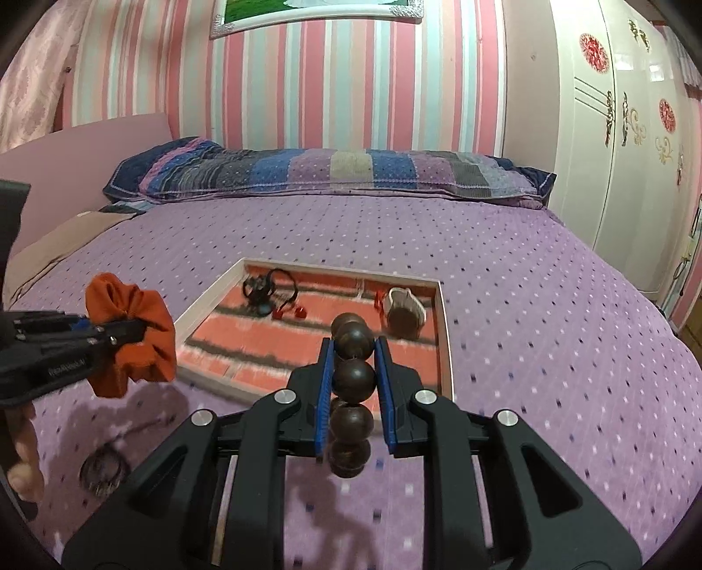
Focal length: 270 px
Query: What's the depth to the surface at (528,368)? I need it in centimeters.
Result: 27.6 cm
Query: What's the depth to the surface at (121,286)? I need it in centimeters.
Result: 14.6 cm
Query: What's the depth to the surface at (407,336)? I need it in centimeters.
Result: 33.7 cm
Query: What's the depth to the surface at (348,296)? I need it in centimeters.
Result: 41.6 cm
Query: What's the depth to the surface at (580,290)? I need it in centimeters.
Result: 42.0 cm
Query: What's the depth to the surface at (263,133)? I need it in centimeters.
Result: 148.0 cm
